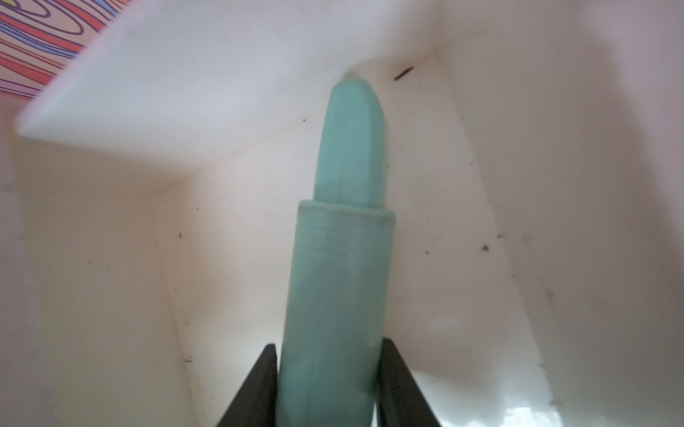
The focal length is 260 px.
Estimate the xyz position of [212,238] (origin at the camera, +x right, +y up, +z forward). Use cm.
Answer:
(-6.5, -1.2, 12.5)

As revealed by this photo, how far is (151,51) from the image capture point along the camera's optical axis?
2.48 inches

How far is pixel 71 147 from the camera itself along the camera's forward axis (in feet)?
0.268

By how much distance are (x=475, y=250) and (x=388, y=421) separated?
0.060 meters

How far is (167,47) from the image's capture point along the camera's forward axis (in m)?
0.064

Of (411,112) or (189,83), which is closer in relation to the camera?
(189,83)

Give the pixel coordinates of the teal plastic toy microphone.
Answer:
(342,259)

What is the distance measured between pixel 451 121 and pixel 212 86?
0.084 metres

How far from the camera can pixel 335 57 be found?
0.276ft

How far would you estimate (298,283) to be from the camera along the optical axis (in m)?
0.079

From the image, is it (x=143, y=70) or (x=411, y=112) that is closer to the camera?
(x=143, y=70)

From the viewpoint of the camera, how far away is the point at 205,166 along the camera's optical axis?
4.83 inches

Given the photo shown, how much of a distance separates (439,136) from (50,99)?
4.80 inches

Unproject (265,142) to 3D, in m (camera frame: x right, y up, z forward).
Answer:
(-0.036, 0.031, 0.117)

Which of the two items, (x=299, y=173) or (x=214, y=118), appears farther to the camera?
(x=299, y=173)

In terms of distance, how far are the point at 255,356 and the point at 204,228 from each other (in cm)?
6.3

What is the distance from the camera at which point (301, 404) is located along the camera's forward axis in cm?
7.5

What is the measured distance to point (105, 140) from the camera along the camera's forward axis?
85 mm
